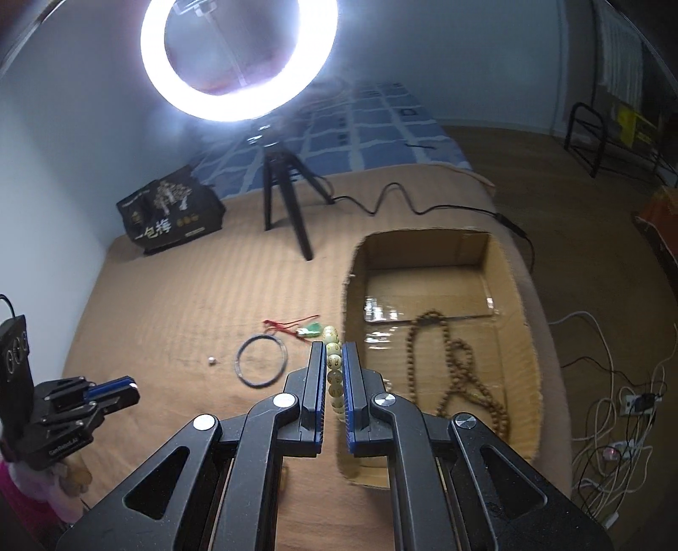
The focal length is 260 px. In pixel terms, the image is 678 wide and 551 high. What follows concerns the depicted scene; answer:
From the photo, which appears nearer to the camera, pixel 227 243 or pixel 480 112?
pixel 227 243

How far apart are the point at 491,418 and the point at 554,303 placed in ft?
1.960

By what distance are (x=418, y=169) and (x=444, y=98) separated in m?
1.218

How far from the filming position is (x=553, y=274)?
1.971 feet

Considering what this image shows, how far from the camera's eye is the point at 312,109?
0.895 metres

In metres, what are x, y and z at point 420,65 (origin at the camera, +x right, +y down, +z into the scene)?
(0.490, -1.215, 1.026)

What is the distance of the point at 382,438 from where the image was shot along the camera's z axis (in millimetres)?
66

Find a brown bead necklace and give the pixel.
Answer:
[458,373]

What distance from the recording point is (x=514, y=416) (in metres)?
0.181

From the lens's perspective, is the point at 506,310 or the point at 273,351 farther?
the point at 273,351

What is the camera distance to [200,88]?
0.766 ft

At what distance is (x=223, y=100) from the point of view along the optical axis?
0.248 meters

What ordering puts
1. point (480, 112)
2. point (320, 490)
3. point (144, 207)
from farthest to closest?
point (480, 112) → point (144, 207) → point (320, 490)

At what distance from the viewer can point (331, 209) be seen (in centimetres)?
45.1

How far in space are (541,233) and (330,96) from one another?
952 millimetres

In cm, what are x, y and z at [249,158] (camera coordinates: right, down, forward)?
(-26.0, -38.2, 71.3)

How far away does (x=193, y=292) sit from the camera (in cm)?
40.2

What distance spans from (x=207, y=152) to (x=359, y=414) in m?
1.149

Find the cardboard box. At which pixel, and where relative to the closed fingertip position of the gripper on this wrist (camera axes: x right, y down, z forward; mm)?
(526, 339), offset (179, 18, 62)
